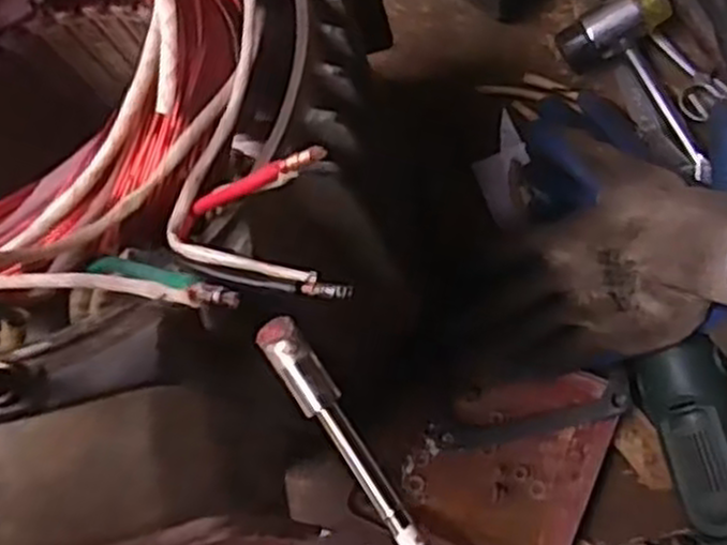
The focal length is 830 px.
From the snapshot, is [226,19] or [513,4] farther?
[513,4]

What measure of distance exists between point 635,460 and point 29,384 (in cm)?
33.0

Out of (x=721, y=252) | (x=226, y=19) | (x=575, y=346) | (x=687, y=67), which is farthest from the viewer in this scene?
(x=687, y=67)

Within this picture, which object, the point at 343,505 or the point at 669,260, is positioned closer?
the point at 669,260

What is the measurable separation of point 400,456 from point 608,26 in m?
0.304

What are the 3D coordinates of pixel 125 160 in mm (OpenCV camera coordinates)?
(-74, -37, 278)

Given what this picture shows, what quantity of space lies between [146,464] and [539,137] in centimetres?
32.6

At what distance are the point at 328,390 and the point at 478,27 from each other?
1.404 feet

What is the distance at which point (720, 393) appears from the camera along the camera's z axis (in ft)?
1.406

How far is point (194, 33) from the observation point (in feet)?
0.932

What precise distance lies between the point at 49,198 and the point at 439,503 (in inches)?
11.75

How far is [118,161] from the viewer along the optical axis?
0.278 m

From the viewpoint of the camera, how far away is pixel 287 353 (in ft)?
0.694

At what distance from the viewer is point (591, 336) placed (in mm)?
451

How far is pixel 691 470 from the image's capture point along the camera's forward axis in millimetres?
426

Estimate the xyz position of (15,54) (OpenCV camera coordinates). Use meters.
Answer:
(-0.152, -0.098, 0.388)

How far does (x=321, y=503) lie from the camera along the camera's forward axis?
1.621ft

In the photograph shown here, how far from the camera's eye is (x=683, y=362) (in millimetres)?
439

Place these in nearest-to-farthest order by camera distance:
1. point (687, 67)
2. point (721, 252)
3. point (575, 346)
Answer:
1. point (721, 252)
2. point (575, 346)
3. point (687, 67)

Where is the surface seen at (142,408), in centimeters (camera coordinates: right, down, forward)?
(-6.3, 3.9, 26.2)

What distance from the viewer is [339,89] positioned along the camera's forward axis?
30.2cm

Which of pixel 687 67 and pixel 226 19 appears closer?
pixel 226 19

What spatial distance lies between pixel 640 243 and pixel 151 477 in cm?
28.9
